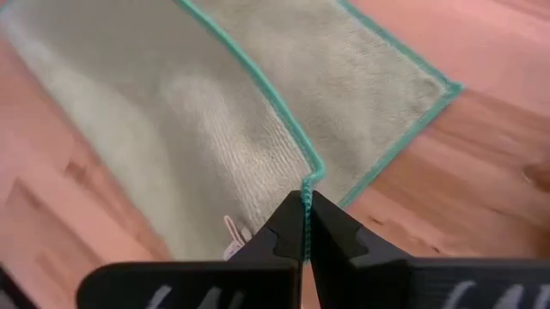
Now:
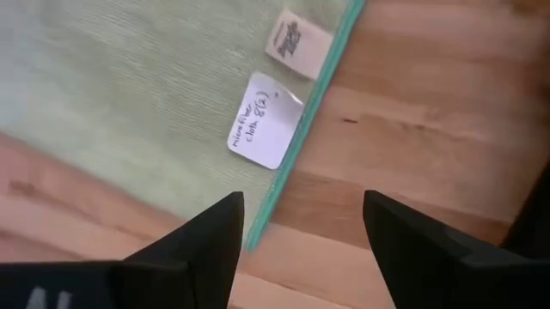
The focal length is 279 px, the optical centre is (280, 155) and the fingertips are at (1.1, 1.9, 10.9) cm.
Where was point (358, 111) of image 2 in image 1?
[387, 216]
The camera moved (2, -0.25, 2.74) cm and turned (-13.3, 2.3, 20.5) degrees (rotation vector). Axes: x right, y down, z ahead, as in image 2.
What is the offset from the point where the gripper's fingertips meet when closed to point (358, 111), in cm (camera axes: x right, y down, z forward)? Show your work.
Match in image 1: (387, 216)
Lens distortion: small
With the camera's turn undone = (387, 216) rotated by (13.3, -2.3, -20.5) degrees = (377, 113)
Disparity in x = 377 - 358 = 19 px
Pixels from centre = 377 - 280 = 97 px
Depth = (focal length · move right - pixels from centre · move ahead) / disparity = (279 · 2 - 97 · 2.74) / 19 = (558 - 265.78) / 19 = 292.22 / 19 = 15.4 cm
Right of the camera = (x - centre x) · depth / focal length = (358 - 280) · 15.4 / 279 = 4.3 cm
Down from the camera = (y - centre y) · depth / focal length = (111 - 155) · 15.4 / 279 = -2.4 cm
From the fingertips = (right, down, depth) - fingertips = (4.3, -2.4, 15.4) - (1.1, 1.9, 10.9) = (3.2, -4.3, 4.5) cm
Between the fingers? no
